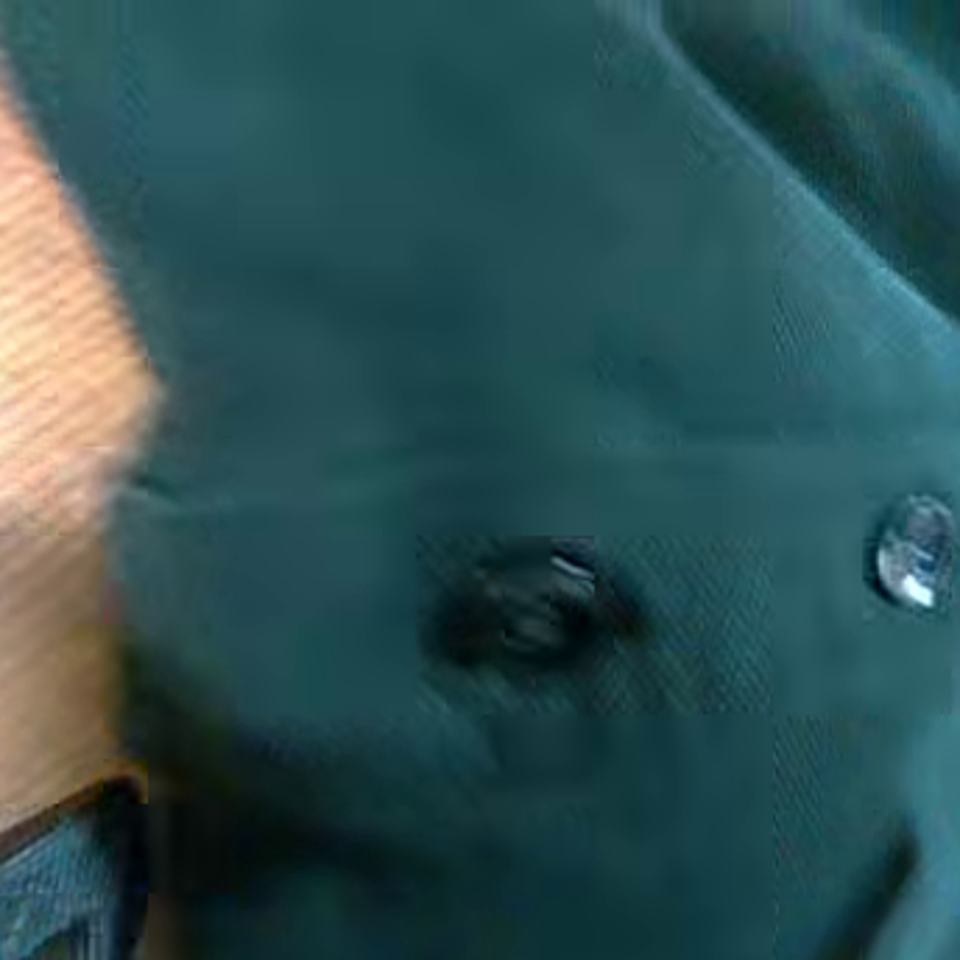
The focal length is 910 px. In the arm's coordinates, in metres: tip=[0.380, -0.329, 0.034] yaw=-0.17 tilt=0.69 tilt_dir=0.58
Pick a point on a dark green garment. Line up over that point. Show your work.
Dark green garment: pixel (473, 372)
Spot straight below the gripper: (430, 730)
Error right in the picture ≈ -0.004 m
Error up in the picture ≈ 0.049 m
Picture right, in the arm's axes = (cos(yaw), sin(yaw)) = (cos(-0.17), sin(-0.17)) = (0.986, -0.169)
Picture up, in the arm's axes = (-sin(yaw), cos(yaw)) = (0.169, 0.986)
Move = error right × picture right + error up × picture up = -0.004 × (0.986, -0.169) + 0.049 × (0.169, 0.986) = (0.004, 0.049) m
New position = tip + move = (0.380, -0.329) + (0.004, 0.049) = (0.384, -0.280) m
Distance to move = √(0.004² + 0.049²) = 0.049 m
Lined up before moving (within 0.02 m)? 0.049 ≥ 0.02, so no
